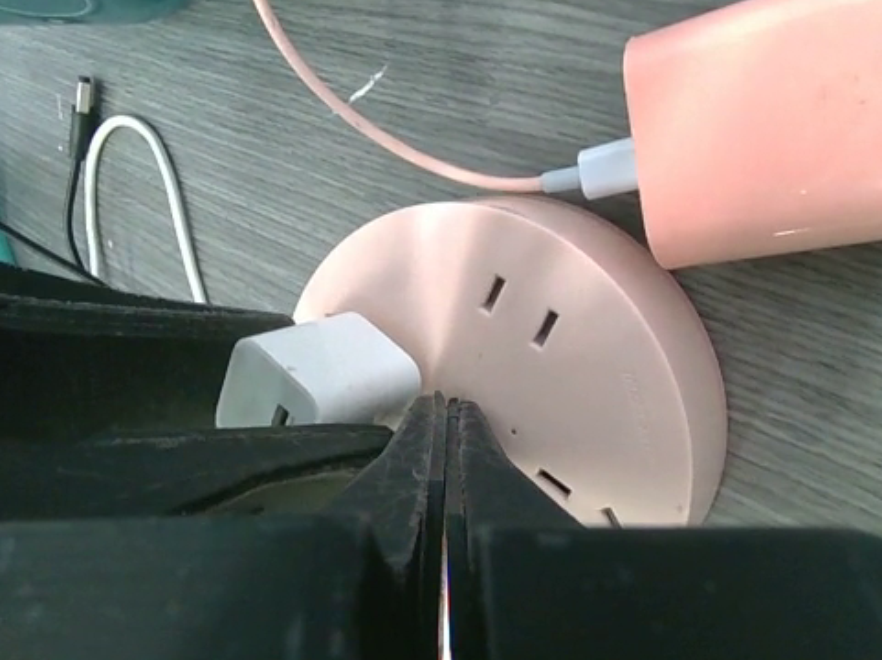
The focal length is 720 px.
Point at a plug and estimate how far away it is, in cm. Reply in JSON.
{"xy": [316, 374], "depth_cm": 13.2}
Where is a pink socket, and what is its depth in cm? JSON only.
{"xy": [591, 352], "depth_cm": 13.2}
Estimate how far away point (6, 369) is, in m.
0.10
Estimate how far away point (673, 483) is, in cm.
12.8
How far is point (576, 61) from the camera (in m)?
0.16
